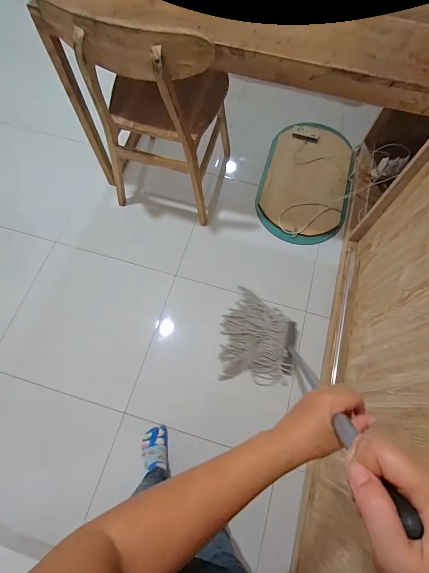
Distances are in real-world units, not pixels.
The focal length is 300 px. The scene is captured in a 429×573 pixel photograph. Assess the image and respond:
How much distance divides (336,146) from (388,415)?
1.416 meters

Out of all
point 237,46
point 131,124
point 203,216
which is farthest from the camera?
point 203,216

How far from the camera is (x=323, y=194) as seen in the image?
4.910 feet

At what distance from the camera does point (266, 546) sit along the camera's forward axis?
1.017 metres

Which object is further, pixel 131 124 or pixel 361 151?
pixel 361 151

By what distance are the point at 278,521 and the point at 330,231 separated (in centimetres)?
119.6

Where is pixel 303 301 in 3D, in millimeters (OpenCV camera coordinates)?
(398, 65, 1345)

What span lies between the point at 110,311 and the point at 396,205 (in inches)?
51.56

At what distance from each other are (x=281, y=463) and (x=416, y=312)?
2.016ft

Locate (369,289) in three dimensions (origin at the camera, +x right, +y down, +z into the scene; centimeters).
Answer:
(54.2, 1.2, 105.2)

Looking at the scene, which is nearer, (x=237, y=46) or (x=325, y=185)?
(x=237, y=46)

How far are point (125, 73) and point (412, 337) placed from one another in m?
1.076

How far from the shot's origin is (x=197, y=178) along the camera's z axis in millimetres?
1248

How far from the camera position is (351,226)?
1401 mm

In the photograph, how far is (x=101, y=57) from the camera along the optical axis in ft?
2.832

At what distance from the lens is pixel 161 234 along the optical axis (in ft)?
4.834

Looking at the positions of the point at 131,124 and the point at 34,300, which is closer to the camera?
the point at 131,124

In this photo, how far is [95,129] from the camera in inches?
50.10

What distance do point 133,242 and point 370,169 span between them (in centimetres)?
119.6

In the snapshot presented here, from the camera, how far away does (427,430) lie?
0.542 meters

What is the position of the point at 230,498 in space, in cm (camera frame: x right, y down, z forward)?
(1.7, 21.9, 31.1)

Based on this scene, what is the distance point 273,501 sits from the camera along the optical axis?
106.8 centimetres

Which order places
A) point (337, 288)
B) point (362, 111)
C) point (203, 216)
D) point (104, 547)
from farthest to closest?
point (362, 111), point (203, 216), point (337, 288), point (104, 547)
